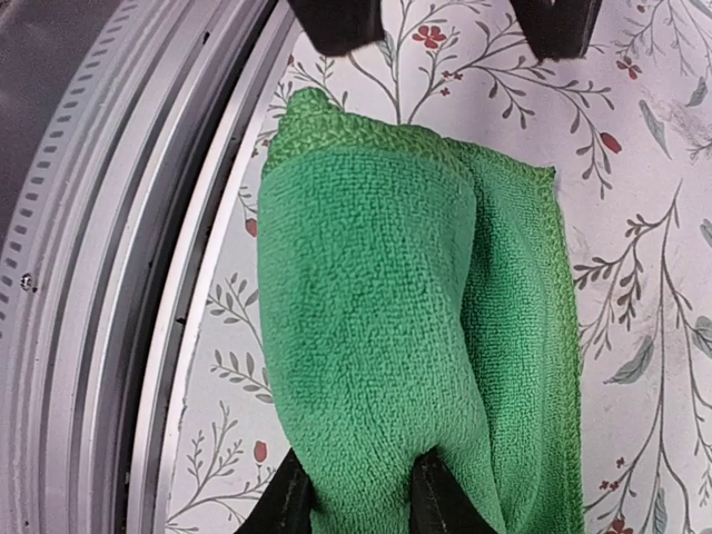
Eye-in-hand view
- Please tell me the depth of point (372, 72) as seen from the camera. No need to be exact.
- Somewhere near 16 centimetres.
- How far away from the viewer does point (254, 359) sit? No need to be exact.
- Around 14 centimetres.
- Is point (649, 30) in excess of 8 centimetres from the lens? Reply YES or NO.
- YES.
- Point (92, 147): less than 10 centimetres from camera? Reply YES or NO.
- NO.
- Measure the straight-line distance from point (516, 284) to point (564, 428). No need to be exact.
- Approximately 5 centimetres.
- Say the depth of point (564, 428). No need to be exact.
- Maybe 11 centimetres.
